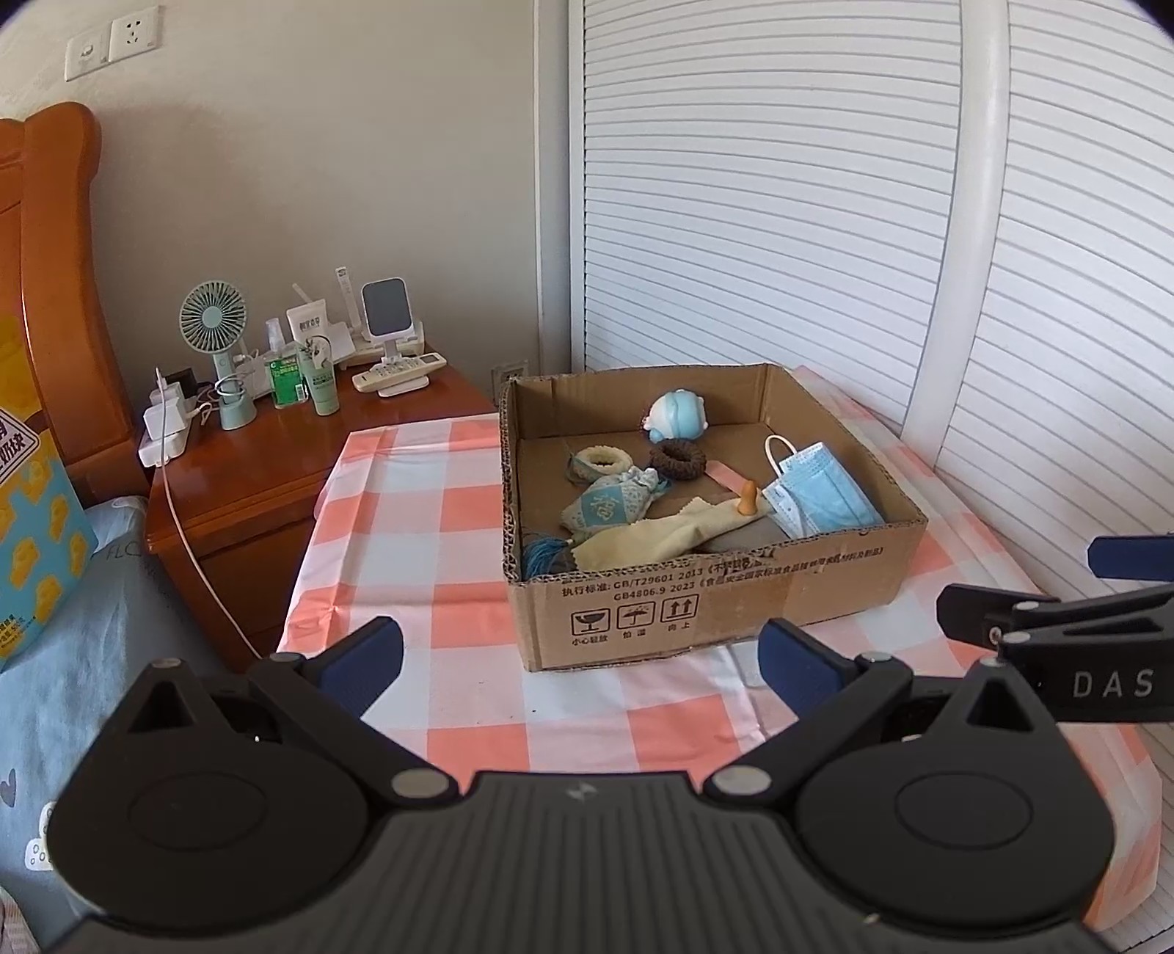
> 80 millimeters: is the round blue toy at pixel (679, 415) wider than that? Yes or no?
No
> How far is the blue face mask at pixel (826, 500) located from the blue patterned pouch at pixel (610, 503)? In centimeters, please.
Just about 14.4 centimeters.
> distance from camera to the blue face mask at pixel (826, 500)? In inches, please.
Its depth is about 12.4 inches.
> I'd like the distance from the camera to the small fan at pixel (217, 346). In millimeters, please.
Estimated at 617 millimeters.
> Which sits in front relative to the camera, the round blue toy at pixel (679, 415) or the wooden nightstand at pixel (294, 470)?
I'd say the round blue toy.
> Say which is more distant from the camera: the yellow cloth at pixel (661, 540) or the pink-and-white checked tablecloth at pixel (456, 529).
It would be the pink-and-white checked tablecloth.
